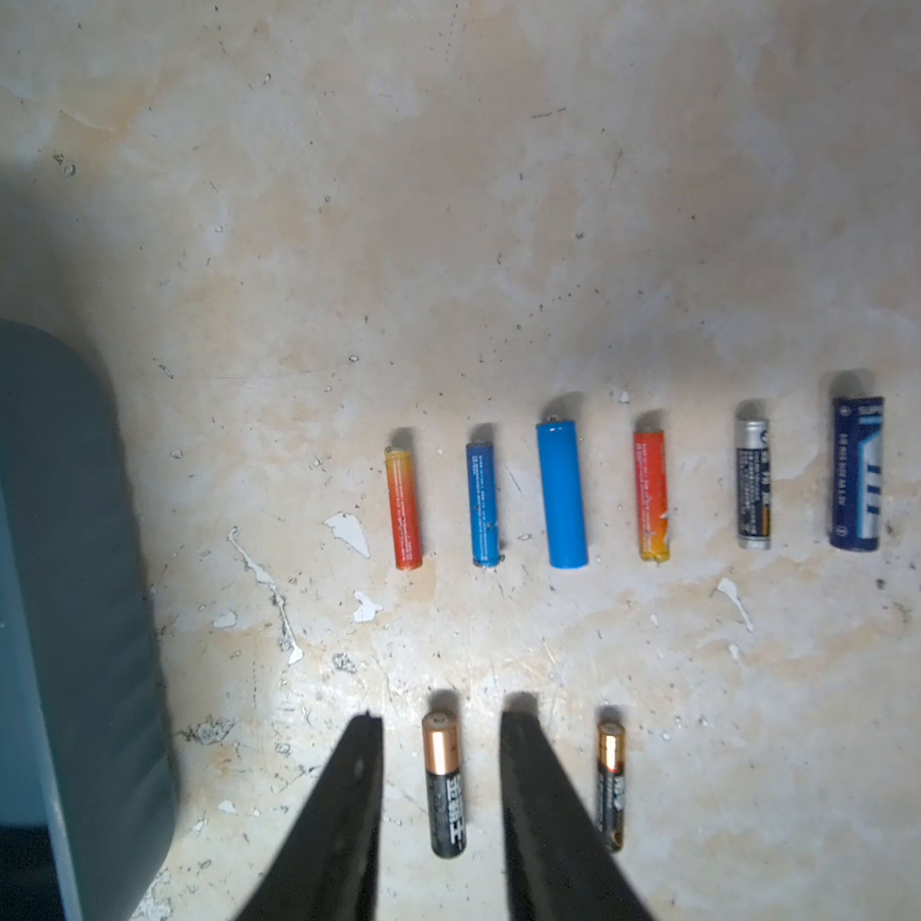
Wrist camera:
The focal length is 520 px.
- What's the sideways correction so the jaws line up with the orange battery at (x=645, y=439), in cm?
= right 7.8
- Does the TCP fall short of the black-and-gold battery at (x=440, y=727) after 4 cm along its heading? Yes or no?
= Yes
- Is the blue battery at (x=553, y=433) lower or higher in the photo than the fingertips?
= Higher
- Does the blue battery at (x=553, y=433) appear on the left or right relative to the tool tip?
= right
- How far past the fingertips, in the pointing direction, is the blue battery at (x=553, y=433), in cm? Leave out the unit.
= 10.0
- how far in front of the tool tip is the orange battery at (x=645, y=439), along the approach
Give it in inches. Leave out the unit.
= 3.9
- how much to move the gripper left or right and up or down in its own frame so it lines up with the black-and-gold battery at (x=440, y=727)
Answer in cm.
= right 0.8, down 8.3
